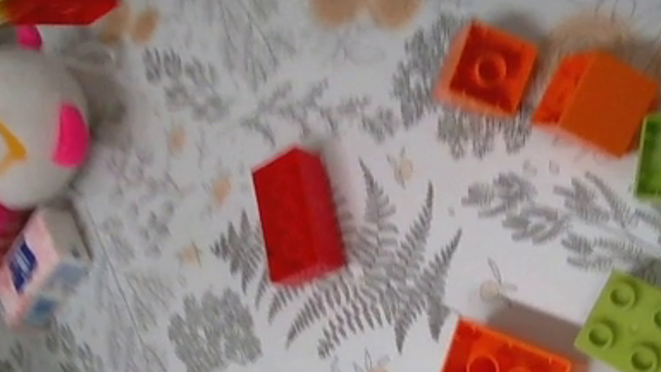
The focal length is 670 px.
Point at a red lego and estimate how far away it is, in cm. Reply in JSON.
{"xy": [303, 243], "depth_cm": 32.1}
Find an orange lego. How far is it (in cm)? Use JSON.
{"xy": [598, 100], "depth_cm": 24.7}
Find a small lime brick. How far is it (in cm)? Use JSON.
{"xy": [641, 329], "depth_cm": 22.9}
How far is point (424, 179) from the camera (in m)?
0.315
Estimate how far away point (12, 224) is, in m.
0.478
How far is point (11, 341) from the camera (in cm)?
50.8
